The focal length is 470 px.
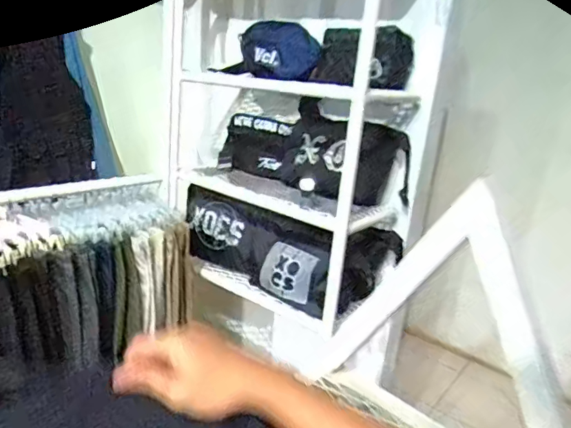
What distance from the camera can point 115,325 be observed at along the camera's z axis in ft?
3.850

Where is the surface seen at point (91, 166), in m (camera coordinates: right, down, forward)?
(-0.572, -0.139, 1.382)

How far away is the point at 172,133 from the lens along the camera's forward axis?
4.593 ft

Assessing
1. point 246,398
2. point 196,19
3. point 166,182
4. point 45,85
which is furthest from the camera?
point 196,19

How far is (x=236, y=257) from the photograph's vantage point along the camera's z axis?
4.767ft

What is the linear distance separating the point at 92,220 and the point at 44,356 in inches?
13.11

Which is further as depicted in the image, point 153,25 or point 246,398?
point 153,25

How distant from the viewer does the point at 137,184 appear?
139.4 centimetres

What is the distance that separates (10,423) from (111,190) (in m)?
0.662

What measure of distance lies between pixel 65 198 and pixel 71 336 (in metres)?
0.404

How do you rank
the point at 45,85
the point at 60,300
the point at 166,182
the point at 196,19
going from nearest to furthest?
the point at 60,300 → the point at 45,85 → the point at 166,182 → the point at 196,19

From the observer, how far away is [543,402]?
19.75 inches

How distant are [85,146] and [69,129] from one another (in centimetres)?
7.3

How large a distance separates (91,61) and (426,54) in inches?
39.88

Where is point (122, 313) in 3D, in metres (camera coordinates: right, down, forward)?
(-0.413, 0.252, 1.186)

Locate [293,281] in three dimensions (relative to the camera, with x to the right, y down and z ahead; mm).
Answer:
(23, 188, 1300)

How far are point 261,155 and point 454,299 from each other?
1154 mm

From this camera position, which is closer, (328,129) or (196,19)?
(328,129)

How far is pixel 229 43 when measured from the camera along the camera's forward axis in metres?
1.634

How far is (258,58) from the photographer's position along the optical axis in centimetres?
136.9

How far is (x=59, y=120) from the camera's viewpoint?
4.205ft

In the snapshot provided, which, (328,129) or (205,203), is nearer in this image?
(328,129)

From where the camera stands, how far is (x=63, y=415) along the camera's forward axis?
3.412ft
